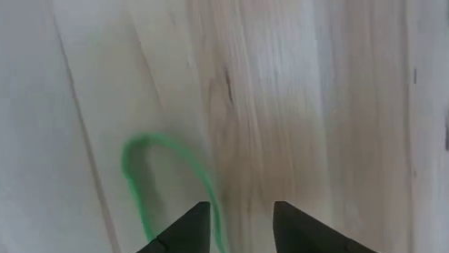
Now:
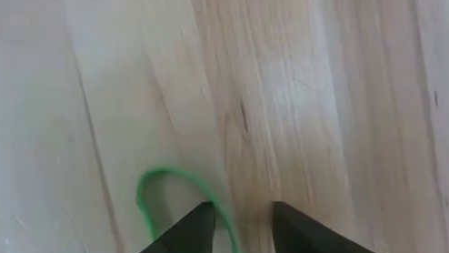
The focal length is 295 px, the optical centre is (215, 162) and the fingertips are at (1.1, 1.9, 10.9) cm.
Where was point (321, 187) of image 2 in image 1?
[299, 156]
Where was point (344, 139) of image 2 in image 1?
[322, 114]
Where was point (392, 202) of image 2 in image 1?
[363, 172]
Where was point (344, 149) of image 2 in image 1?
[324, 123]
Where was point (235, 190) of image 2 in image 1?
[218, 157]
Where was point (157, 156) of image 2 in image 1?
[142, 122]
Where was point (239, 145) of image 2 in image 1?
[223, 114]
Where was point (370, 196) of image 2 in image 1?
[343, 166]
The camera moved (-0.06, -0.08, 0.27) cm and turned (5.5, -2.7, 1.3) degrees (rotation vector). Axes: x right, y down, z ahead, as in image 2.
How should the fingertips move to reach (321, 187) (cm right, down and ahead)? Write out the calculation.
In image 1: (299, 156)
Lens distortion: small
Corrected for the turn = (299, 156) rotated by (-5.5, 2.7, -1.3) degrees = (315, 182)
Parallax in x = 315 - 321 = -6 px, too small to triangulate
Estimated depth ~ 9.2 cm
Right of the camera = (x - centre x) * depth / focal length = (321 - 215) * 9.2 / 295 = 3.3 cm
Down from the camera = (y - centre y) * depth / focal length = (187 - 162) * 9.2 / 295 = 0.8 cm
From the fingertips = (right, down, depth) - fingertips = (3.3, 0.8, 9.2) - (1.1, 1.9, 10.9) = (2.2, -1.1, -1.7) cm
Would the fingertips close on that exact spot? maybe
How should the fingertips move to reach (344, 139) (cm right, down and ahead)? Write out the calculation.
In image 1: (322, 114)
Lens distortion: small
Corrected for the turn = (322, 114) rotated by (-5.5, 2.7, -1.3) degrees = (336, 140)
Parallax in x = 336 - 344 = -8 px, too small to triangulate
Estimated depth ~ 9.0 cm
Right of the camera = (x - centre x) * depth / focal length = (344 - 215) * 9.0 / 295 = 3.9 cm
Down from the camera = (y - centre y) * depth / focal length = (139 - 162) * 9.0 / 295 = -0.7 cm
From the fingertips = (right, down, depth) - fingertips = (3.9, -0.7, 9.0) - (1.1, 1.9, 10.9) = (2.8, -2.6, -1.9) cm
Would the fingertips close on that exact spot? no
